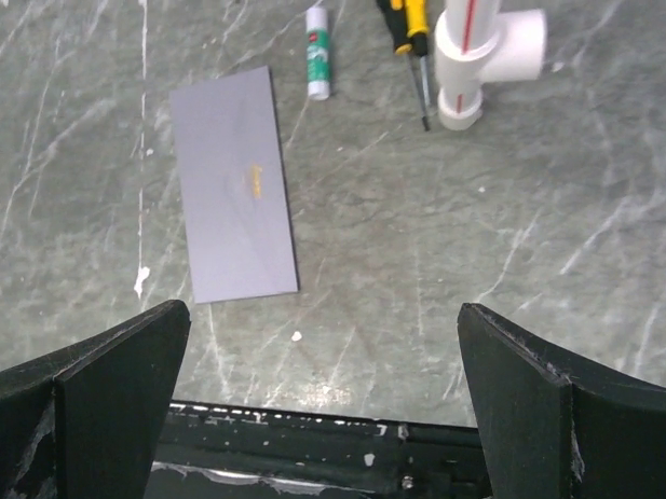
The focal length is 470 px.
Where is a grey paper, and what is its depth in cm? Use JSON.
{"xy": [222, 109], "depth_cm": 46.5}
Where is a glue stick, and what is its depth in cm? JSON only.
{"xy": [317, 23], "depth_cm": 43.3}
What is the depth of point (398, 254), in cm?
42.9
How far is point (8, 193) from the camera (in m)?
0.523
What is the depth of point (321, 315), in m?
0.444
